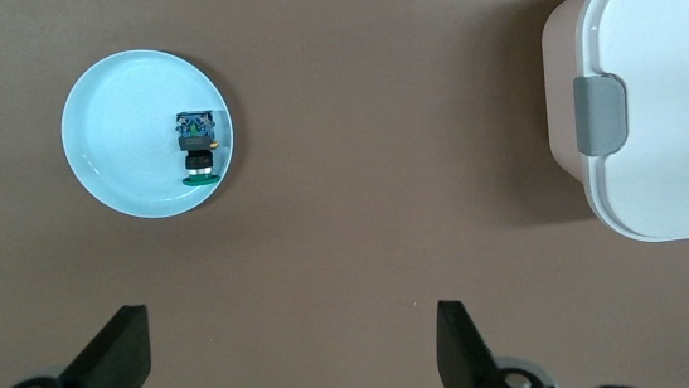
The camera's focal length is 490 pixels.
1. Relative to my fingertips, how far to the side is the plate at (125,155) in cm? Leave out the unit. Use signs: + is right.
-21
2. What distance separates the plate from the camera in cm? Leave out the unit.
54
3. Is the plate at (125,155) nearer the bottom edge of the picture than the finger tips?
no
